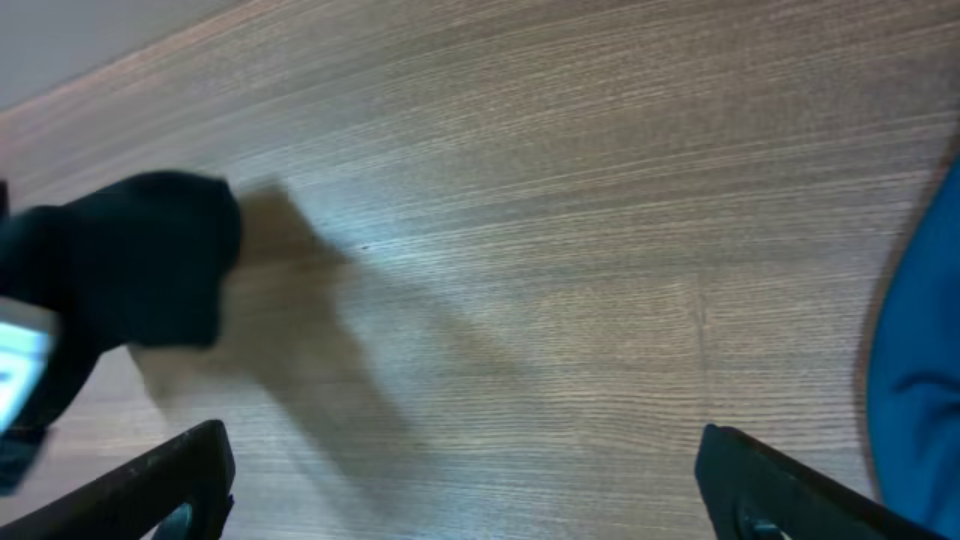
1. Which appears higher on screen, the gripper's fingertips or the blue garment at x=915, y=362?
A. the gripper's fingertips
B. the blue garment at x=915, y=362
B
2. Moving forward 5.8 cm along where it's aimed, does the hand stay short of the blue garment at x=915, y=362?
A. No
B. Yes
B
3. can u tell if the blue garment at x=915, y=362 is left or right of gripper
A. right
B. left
A
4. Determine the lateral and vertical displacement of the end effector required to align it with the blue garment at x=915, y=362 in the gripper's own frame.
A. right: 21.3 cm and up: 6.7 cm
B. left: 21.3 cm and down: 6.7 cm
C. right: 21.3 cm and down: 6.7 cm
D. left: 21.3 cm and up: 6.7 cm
C
